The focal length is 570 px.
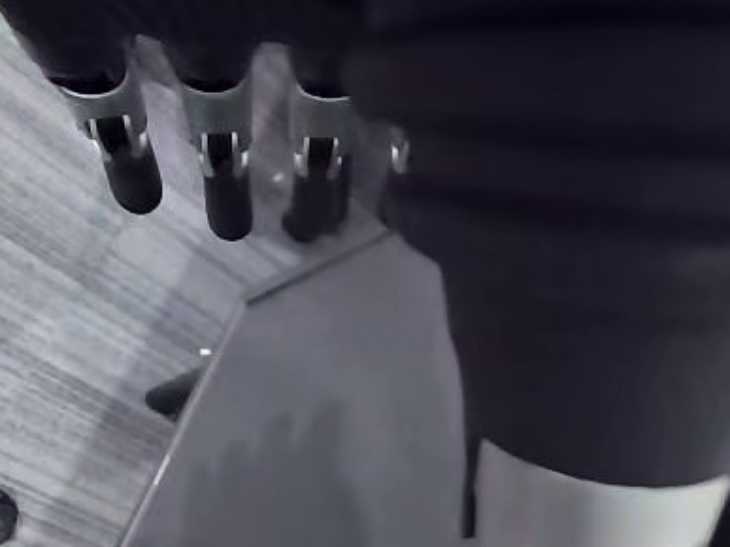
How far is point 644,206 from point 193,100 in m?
0.139

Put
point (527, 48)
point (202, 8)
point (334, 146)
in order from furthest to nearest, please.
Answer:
point (334, 146) > point (202, 8) > point (527, 48)

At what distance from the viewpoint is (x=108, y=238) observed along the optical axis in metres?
0.618

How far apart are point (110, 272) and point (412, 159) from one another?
2.028 feet

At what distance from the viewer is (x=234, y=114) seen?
167 mm

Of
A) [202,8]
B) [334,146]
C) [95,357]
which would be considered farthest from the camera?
[95,357]

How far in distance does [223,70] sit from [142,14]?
0.192 ft

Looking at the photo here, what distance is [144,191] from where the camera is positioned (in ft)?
0.610

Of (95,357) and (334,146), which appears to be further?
(95,357)

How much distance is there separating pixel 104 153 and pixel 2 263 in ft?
1.576

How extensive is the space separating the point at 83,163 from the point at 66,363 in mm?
218

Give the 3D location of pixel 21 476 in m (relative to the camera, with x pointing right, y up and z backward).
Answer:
(-0.328, -0.194, -0.522)

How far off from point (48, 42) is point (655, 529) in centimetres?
11.0

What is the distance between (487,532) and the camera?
0.243 feet

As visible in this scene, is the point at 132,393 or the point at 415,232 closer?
the point at 415,232

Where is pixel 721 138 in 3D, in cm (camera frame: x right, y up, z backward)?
(2.7, 1.0, -4.6)

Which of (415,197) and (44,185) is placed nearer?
(415,197)

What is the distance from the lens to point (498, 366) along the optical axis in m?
0.062

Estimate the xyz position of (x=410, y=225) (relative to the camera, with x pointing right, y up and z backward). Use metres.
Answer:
(0.005, 0.005, -0.064)

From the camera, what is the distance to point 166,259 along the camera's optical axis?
25.66 inches

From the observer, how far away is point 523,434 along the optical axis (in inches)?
2.50

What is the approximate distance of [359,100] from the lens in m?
0.064

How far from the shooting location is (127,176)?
175 millimetres
